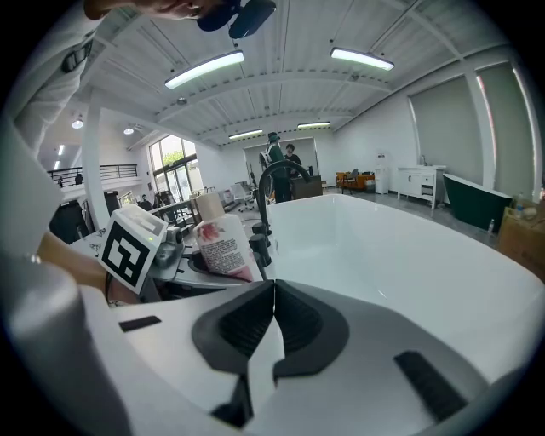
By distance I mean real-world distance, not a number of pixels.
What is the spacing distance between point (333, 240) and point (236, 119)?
4551mm

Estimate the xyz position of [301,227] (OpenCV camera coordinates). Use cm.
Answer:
(26.7, 9.8, 126.5)

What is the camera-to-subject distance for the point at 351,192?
4.010 meters

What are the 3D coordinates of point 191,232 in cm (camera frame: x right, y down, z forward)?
(-209.6, 37.3, 286.7)

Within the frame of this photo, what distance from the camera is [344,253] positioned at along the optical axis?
1.041 meters

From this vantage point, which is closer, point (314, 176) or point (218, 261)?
point (218, 261)

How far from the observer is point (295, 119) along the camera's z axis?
3861 mm

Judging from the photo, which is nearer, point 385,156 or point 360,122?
point 385,156

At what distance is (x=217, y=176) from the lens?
538.8 centimetres

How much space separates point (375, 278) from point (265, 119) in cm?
499.1

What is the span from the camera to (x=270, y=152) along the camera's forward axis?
233.4cm

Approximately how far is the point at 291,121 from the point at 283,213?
463.2 cm

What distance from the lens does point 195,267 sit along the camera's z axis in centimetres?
14.6

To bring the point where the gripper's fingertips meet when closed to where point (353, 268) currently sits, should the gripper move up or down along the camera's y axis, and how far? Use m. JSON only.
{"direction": "down", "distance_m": 0.348}

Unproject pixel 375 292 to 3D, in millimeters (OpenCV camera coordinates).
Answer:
(654, 488, 645)

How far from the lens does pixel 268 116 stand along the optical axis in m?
3.734

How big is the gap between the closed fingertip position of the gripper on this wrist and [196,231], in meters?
0.108

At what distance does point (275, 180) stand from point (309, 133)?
13.780 ft

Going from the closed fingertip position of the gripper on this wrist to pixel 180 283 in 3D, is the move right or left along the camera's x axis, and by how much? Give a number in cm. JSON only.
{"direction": "left", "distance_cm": 10.4}

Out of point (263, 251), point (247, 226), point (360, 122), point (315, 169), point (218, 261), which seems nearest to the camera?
point (218, 261)

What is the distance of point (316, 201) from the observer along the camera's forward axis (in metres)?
1.229

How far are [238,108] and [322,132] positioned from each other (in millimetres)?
3888

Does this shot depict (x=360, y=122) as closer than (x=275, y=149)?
No

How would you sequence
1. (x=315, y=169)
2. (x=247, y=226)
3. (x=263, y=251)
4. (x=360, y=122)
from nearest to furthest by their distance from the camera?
(x=263, y=251) < (x=247, y=226) < (x=360, y=122) < (x=315, y=169)

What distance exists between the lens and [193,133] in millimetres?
3480

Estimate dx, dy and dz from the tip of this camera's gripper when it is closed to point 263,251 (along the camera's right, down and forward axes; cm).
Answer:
(-2.5, 4.1, 24.4)

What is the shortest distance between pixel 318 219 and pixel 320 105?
14.223 feet
